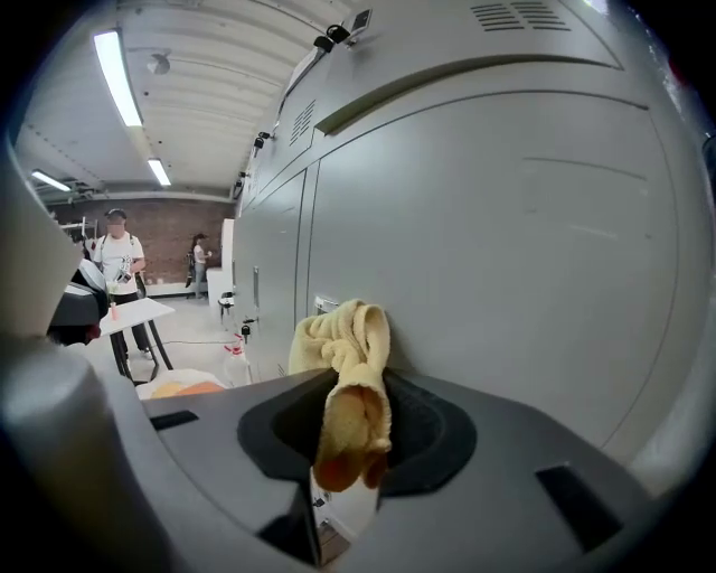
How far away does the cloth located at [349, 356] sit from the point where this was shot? roughly 10.0 cm
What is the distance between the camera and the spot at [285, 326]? roughly 23.9 cm
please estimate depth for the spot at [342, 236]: roughly 13.7 cm
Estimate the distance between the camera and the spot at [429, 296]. roughly 8.9 cm
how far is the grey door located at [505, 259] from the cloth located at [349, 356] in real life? roughly 9.9 cm
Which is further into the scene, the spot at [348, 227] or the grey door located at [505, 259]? the spot at [348, 227]
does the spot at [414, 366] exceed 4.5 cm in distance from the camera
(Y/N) Y
